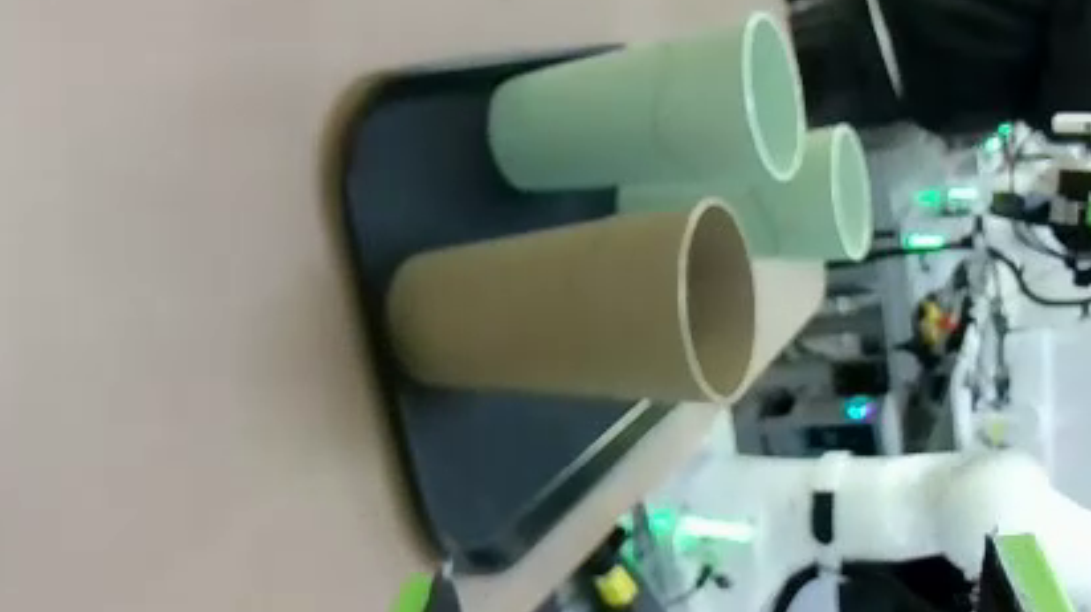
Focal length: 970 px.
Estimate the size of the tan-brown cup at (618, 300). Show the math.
Real span ≈ 17.0 cm
Edge pixels: (387, 300), (753, 300)
Span in pixels = 753 − 387 = 366 px
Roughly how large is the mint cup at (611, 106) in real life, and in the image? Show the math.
Real span ≈ 17.2 cm
Edge pixels: (492, 115), (801, 94)
Span in pixels = √((801 − 492)² + (115 − 94)²) = 310 px
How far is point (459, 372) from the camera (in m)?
0.433
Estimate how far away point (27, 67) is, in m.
0.284
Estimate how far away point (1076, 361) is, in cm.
236.8
